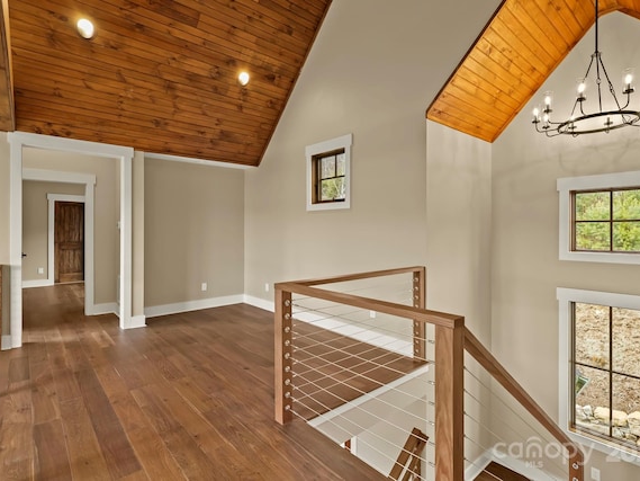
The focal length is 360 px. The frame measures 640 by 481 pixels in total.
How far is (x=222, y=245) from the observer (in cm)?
619

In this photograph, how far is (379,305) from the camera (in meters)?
1.89

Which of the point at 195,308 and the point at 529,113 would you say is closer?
the point at 529,113

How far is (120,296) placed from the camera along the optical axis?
16.2 feet

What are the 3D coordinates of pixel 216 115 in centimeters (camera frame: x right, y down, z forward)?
(-144, -175, 509)

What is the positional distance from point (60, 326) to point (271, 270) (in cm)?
295

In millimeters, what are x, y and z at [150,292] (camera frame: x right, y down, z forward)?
(-2563, 785, 5532)

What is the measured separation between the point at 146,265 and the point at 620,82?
6.48 metres

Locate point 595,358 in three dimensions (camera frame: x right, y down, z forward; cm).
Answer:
(333, 143, 422)

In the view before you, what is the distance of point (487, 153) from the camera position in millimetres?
4773

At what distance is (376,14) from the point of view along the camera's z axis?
415cm

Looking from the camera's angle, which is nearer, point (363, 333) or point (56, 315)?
point (363, 333)

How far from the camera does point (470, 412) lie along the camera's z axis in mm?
4480

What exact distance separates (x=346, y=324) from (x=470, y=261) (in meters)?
1.73

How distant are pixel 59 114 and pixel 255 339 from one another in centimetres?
343

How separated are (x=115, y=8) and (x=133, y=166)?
190cm

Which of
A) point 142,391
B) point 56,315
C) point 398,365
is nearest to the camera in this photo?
point 142,391

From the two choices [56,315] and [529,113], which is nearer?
[529,113]

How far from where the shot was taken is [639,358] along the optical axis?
3903 mm

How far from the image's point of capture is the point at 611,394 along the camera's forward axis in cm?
413

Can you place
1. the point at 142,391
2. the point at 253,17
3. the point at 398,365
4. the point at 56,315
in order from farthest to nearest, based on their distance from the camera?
the point at 56,315 > the point at 253,17 > the point at 398,365 > the point at 142,391

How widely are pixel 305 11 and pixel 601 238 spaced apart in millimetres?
4557

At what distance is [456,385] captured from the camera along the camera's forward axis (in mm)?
1517
